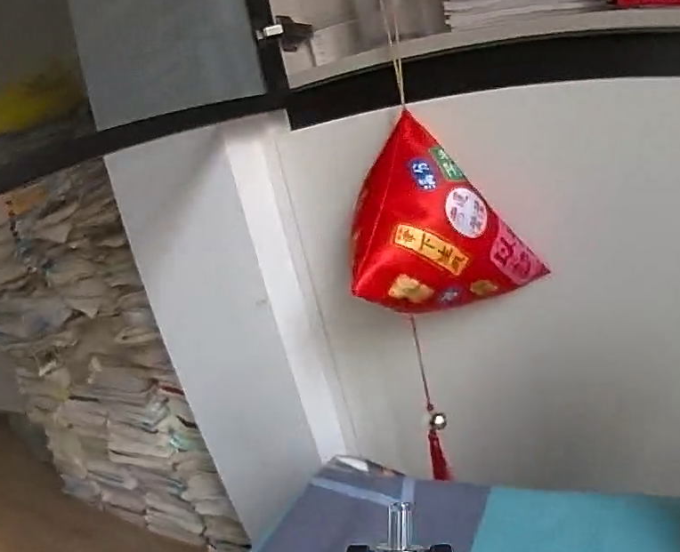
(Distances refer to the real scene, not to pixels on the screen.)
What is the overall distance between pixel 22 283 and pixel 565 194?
1.194 metres

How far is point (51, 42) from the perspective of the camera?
19.23 inches

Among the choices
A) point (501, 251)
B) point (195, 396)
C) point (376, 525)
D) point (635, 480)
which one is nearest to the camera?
point (376, 525)

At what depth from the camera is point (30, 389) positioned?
137.3 cm

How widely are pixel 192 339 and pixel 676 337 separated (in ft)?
2.013

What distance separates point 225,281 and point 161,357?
36.1cm

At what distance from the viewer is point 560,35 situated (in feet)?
1.541

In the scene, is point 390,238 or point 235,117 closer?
point 390,238

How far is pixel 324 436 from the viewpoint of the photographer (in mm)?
723

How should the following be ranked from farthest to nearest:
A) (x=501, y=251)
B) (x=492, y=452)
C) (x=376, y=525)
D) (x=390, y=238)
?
(x=492, y=452), (x=501, y=251), (x=390, y=238), (x=376, y=525)

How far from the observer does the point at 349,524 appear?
0.408 metres

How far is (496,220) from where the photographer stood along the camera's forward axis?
49.5cm

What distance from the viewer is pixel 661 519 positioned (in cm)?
31.7

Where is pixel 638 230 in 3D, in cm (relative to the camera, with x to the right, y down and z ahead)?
(28.0, -5.7, 47.2)

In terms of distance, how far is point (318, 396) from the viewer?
2.348 ft

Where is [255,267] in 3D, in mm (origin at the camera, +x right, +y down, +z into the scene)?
(-101, -13, 651)

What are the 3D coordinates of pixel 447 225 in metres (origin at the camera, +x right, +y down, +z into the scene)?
(0.091, -0.046, 0.470)

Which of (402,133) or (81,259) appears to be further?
(81,259)

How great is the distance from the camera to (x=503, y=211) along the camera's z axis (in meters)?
0.534

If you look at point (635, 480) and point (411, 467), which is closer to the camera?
point (635, 480)

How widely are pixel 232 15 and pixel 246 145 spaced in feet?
0.549

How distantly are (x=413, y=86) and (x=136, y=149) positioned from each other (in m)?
0.362

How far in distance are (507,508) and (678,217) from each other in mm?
316
